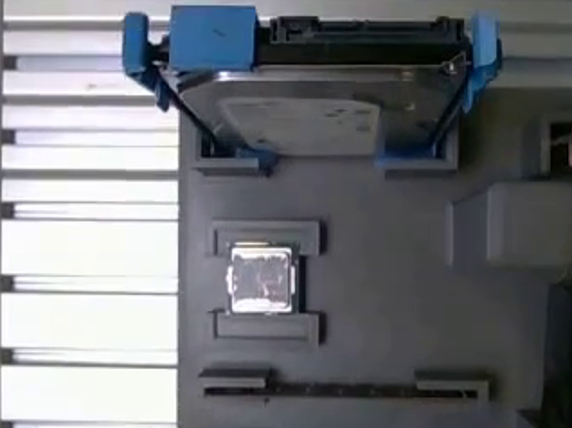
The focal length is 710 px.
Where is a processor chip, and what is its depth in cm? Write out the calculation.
Pixel: (261, 270)
Endpoints: (227, 279), (294, 279)
Span in the image = 294 − 227 = 67 px
Real span ≈ 3.3 cm
Distance from the camera = focal length × real span / span in the image = 710 × 3.3 / 67 = 35.0 cm
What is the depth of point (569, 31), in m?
0.372
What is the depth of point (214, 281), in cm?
36.7
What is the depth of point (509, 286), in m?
0.367
